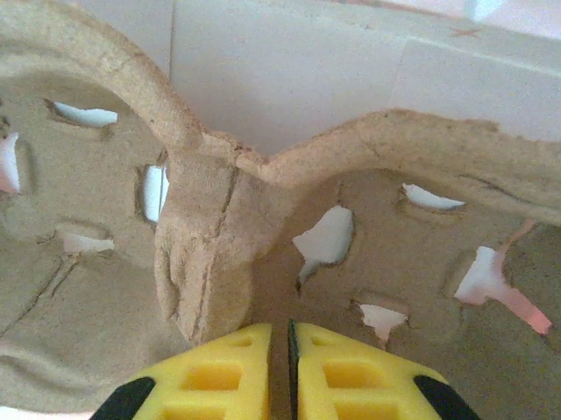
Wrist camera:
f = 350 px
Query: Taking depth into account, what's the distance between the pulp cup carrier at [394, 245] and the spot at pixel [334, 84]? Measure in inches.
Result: Straight line: 2.1 in.
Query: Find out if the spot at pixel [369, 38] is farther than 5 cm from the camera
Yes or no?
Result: yes
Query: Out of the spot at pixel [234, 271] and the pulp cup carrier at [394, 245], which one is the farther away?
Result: The pulp cup carrier at [394, 245], by depth.
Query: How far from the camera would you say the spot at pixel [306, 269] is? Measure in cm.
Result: Depth: 12.3 cm.
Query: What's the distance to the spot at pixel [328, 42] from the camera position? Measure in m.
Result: 0.095 m from the camera.
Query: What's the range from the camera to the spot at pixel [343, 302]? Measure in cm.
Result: It's 12.5 cm away.
